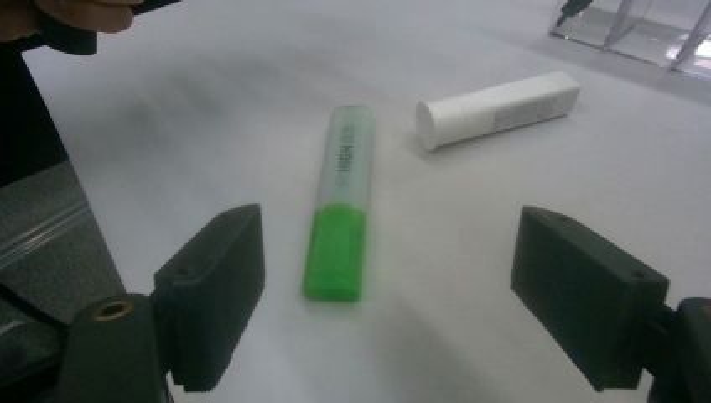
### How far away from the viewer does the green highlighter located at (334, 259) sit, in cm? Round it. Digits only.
15

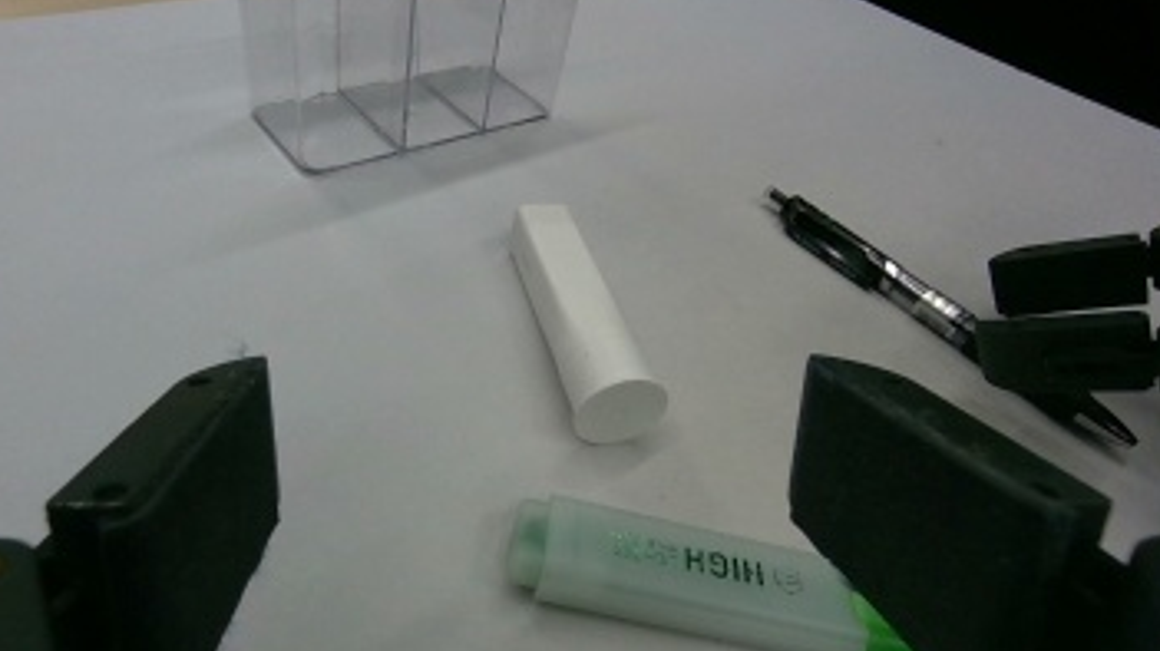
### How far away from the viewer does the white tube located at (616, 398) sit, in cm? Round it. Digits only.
19

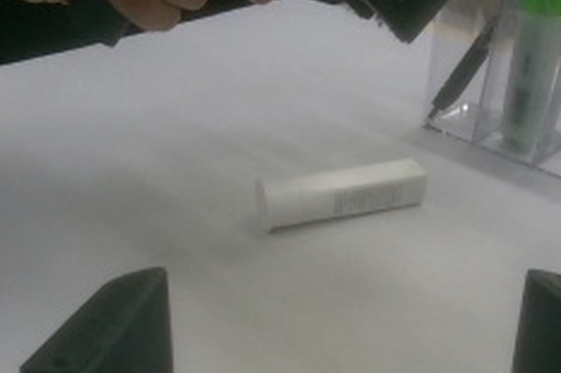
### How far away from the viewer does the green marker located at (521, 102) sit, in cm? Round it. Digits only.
30

